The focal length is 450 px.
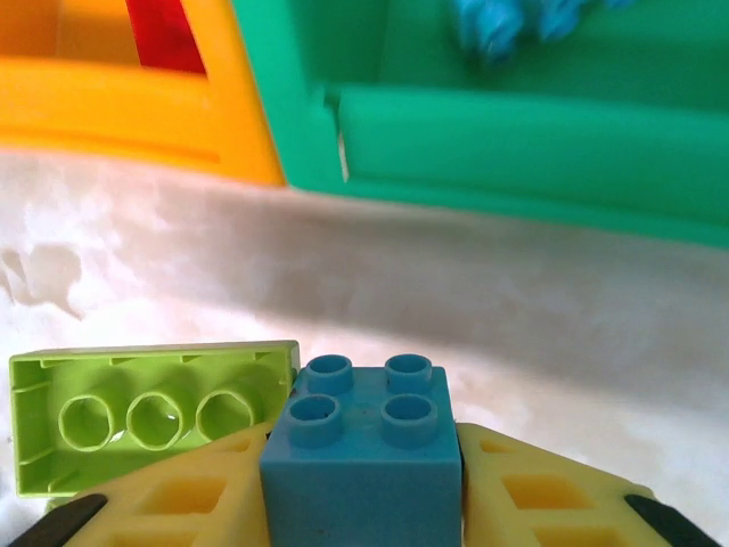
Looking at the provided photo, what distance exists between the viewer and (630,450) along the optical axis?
12.4 centimetres

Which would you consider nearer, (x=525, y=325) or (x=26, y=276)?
(x=525, y=325)

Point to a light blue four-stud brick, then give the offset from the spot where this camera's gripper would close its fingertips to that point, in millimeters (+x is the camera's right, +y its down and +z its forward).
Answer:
[362, 438], offset (-1, -9, -19)

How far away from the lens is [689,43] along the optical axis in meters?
0.113

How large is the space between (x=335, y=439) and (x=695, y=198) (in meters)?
0.081

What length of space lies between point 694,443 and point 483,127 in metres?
0.105

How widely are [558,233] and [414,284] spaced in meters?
0.044

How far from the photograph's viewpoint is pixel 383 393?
88mm

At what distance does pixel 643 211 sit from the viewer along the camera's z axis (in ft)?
0.290

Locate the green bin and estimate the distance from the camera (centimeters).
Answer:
(513,137), 8.5 centimeters

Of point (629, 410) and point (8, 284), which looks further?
point (8, 284)

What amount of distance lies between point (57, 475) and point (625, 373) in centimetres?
15.0

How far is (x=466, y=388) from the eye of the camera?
0.135 metres

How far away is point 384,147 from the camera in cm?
9.3

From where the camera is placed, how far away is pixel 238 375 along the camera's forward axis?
107 mm

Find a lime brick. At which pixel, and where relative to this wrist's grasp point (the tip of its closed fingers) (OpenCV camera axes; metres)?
[149, 416], offset (-0.051, -0.003, 0.012)

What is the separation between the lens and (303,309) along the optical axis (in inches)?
5.78

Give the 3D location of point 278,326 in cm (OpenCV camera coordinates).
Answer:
(-2.9, 1.6, 14.9)

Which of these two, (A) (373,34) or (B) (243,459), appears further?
(A) (373,34)

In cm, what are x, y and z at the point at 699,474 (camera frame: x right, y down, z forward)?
(9.1, 5.3, 12.0)
